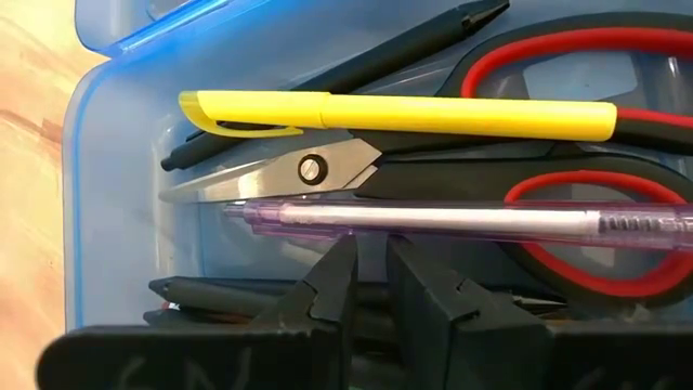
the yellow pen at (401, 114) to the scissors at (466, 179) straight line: 0.028 meters
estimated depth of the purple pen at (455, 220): 0.101 meters
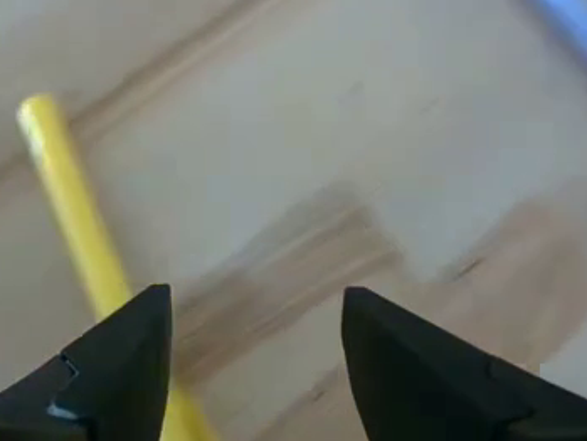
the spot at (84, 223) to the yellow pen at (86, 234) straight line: 0.003 meters
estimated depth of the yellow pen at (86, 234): 0.133 meters
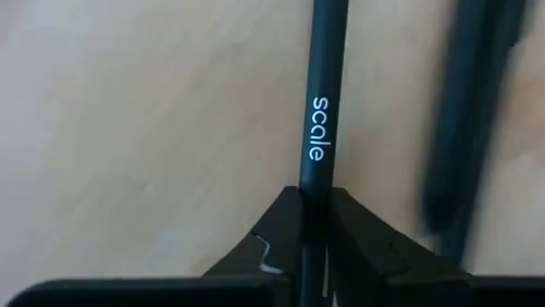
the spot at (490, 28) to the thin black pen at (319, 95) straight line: 0.061 meters
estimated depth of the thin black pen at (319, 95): 0.098 meters
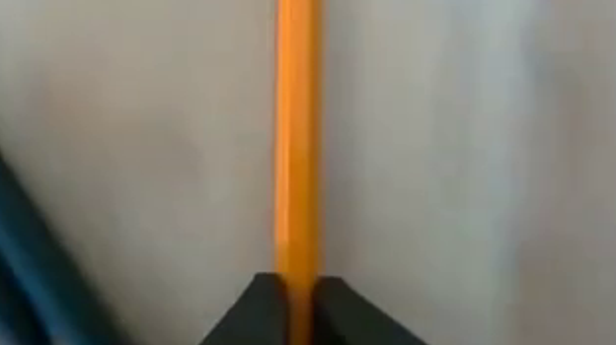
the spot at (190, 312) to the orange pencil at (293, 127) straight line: 0.036 meters
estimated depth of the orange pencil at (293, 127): 0.108 meters
